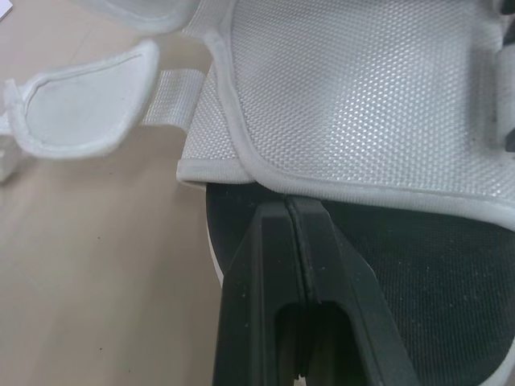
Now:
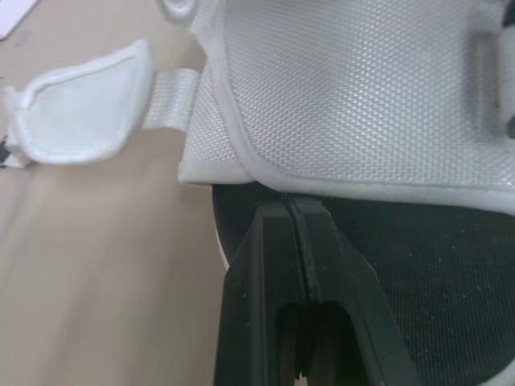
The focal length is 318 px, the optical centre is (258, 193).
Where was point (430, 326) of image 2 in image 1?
moved
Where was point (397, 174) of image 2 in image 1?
moved
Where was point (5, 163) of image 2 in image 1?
out of view
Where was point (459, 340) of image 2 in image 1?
moved
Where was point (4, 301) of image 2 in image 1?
out of view
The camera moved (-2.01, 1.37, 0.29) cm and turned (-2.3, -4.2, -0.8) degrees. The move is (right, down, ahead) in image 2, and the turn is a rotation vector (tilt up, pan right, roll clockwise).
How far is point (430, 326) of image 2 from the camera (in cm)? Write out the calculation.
Same point in image 1: it moved, so can't triangulate
Depth ≈ 7.8 cm
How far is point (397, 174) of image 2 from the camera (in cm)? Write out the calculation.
Same point in image 1: it moved, so can't triangulate
Depth ≈ 8.4 cm
